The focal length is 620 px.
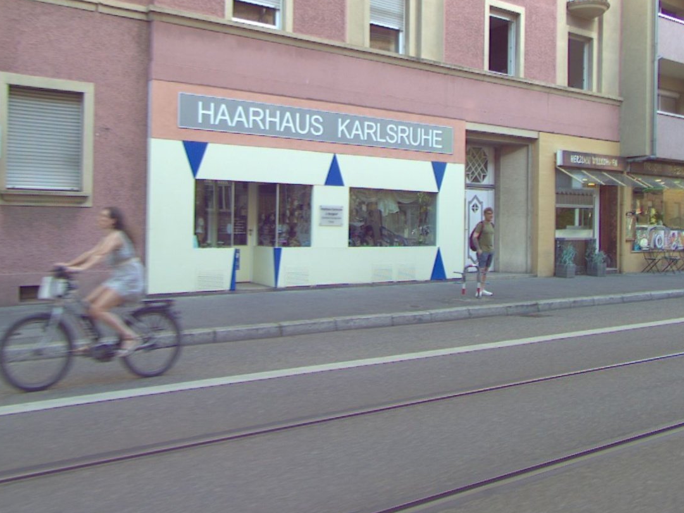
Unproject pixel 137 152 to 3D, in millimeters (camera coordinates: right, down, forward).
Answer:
(-3613, -1765, 10603)

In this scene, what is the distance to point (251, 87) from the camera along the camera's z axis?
11729 millimetres

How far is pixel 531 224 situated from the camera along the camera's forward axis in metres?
17.3

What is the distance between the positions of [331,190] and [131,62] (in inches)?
188

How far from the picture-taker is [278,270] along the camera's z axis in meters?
12.4

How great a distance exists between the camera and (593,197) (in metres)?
19.7

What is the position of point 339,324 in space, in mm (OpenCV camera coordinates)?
(-64, 996, 9745)

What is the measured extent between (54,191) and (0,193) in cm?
82

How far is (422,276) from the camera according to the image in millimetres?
14834

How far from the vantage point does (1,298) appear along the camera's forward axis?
30.8 feet

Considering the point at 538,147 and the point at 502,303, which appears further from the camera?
the point at 538,147

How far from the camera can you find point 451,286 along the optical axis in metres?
13.6

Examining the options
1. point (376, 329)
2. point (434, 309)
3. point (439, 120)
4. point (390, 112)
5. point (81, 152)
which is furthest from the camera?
point (439, 120)

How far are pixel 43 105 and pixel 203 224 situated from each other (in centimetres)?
2092

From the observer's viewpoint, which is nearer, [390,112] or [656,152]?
[390,112]

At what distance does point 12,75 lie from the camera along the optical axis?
9249mm

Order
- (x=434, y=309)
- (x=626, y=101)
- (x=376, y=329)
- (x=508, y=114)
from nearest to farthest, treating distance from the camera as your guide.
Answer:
(x=376, y=329) < (x=434, y=309) < (x=508, y=114) < (x=626, y=101)

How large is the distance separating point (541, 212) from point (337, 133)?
23.2 ft

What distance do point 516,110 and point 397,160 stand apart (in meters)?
4.37

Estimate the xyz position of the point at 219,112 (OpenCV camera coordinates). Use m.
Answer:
(-2.30, -2.60, 11.35)

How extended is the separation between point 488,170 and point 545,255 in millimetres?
2688

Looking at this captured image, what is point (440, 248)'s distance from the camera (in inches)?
597

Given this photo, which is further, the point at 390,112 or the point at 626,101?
the point at 626,101
